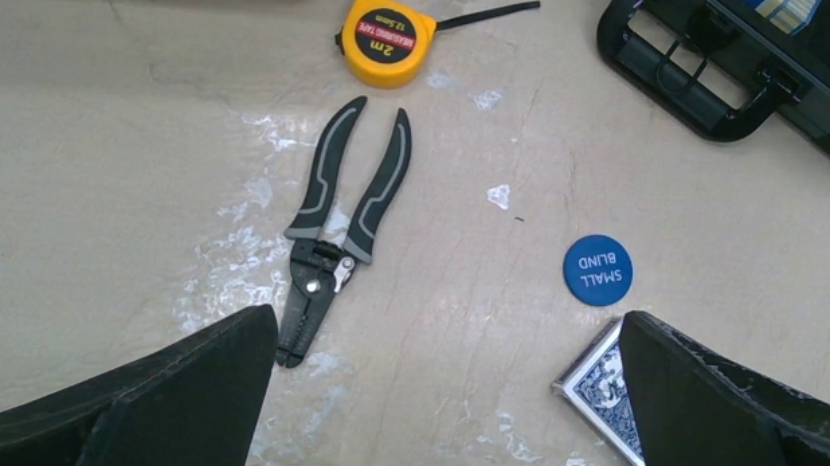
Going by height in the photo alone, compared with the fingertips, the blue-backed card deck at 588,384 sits lower.
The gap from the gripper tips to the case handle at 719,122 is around 0.339 m.
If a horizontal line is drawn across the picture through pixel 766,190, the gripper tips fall below it.
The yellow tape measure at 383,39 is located 0.280 m from the end effector's fingertips.
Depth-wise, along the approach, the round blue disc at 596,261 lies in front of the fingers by 0.164 m.
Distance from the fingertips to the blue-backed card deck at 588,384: 0.240 m.
